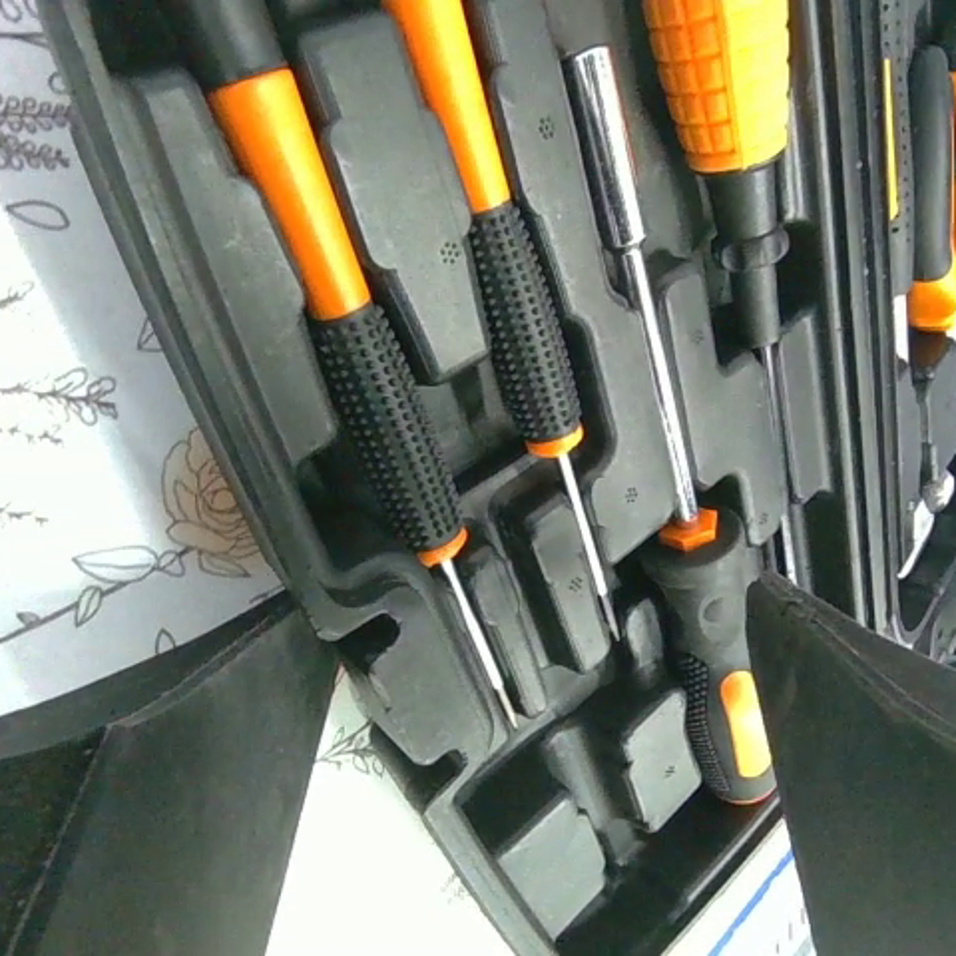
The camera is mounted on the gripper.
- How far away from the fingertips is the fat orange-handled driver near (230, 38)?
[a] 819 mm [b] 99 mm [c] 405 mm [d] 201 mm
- [b]
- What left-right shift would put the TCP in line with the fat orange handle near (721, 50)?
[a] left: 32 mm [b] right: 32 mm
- [b]
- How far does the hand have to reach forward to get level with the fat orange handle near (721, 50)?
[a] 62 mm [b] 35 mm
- [a]
